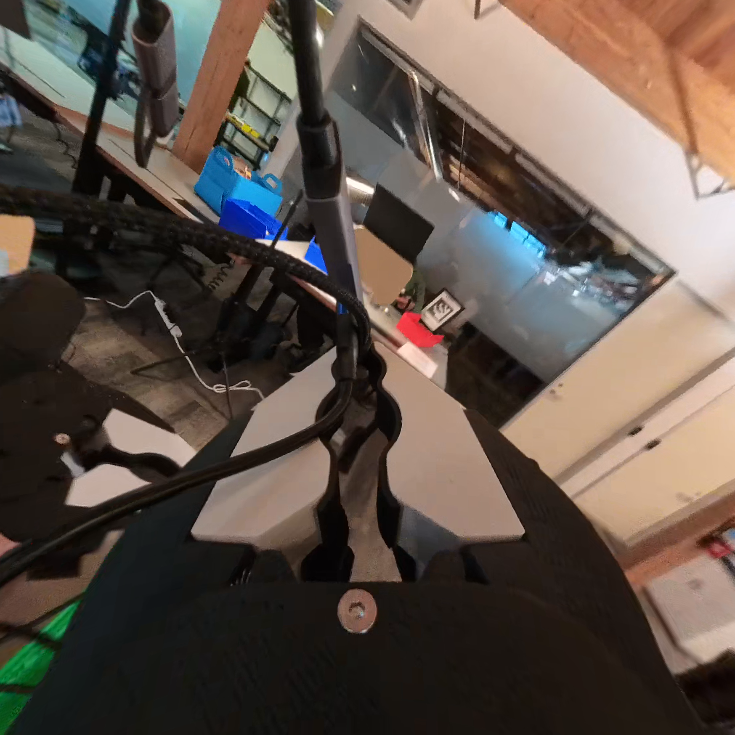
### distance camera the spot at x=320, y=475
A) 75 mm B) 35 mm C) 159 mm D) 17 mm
A) 75 mm

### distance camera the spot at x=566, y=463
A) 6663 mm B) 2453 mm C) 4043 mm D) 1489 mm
C) 4043 mm

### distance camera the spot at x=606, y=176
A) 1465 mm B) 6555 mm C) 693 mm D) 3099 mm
D) 3099 mm

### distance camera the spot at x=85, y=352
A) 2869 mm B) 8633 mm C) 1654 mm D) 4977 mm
C) 1654 mm

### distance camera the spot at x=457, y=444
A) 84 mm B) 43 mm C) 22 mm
A) 84 mm

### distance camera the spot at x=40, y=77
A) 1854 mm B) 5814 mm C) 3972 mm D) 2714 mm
A) 1854 mm

